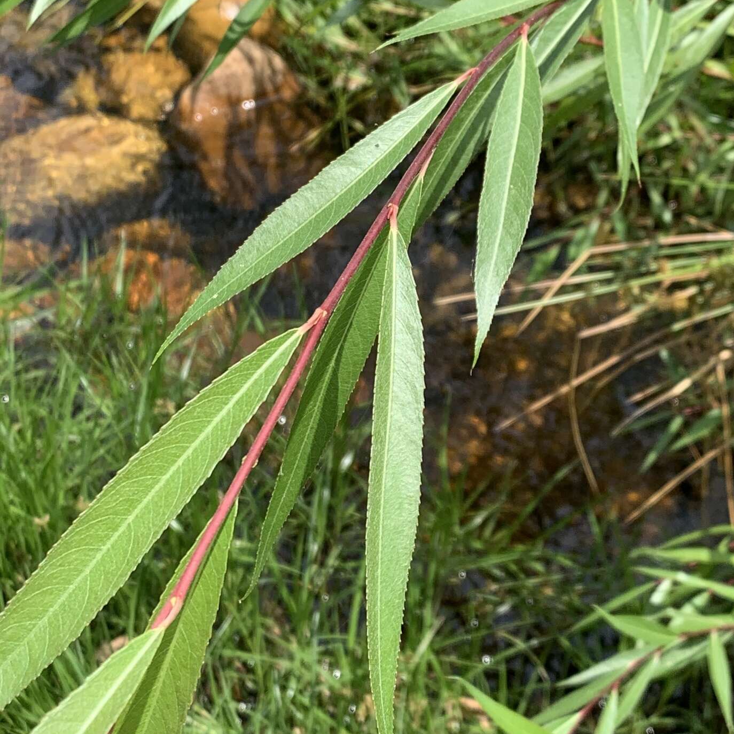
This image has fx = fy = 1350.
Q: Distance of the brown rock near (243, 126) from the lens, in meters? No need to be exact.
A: 1.05 m
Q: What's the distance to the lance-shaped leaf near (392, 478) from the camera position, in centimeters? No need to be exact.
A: 25 cm
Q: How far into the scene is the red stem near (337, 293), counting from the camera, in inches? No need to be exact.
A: 10 in
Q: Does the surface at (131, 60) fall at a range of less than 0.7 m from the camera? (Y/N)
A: N
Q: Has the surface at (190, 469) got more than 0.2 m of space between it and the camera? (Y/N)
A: Y
